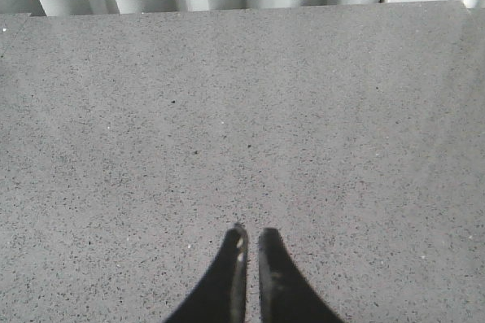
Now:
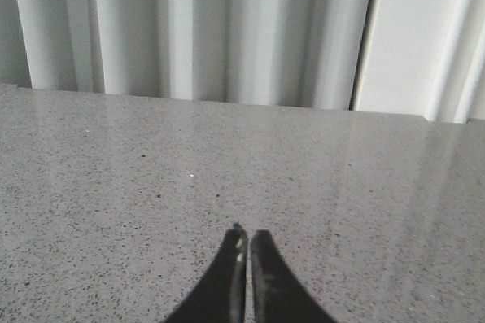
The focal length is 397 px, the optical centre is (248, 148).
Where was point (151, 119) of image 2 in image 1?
[172, 47]
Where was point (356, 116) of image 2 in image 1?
[388, 12]
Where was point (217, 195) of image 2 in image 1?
[249, 146]
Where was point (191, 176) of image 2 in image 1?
[222, 123]
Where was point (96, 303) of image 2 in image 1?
[165, 273]
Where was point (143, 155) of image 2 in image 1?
[173, 101]
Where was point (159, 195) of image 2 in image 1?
[196, 151]
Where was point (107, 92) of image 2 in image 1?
[122, 11]
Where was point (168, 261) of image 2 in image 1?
[215, 226]
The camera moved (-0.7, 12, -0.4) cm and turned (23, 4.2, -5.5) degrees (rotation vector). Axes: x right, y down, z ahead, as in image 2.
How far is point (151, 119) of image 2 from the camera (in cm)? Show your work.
Same point in image 1: (172, 47)
Lens distortion: small
Corrected for the turn = (172, 47) rotated by (-23, -4.2, 5.5) degrees = (146, 200)
Disparity in y = 200 − 119 = 81 px
Pixels from centre = 200 − 148 = 52 px
Depth = (focal length × move down − pixels from centre × move ahead) / disparity = (397 × 12 − 52 × (-0.4)) / 81 = (4764 − (-20.8)) / 81 = 4784.8 / 81 = 59.1 cm
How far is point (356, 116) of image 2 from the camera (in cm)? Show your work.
Same point in image 1: (388, 12)
Lens distortion: small
Corrected for the turn = (388, 12) rotated by (-23, -4.2, 5.5) degrees = (354, 189)
Disparity in y = 189 − 116 = 73 px
Pixels from centre = 189 − 148 = 41 px
Depth = (focal length × move down − pixels from centre × move ahead) / disparity = (397 × 12 − 41 × (-0.4)) / 73 = (4764 − (-16.4)) / 73 = 4780.4 / 73 = 65.5 cm
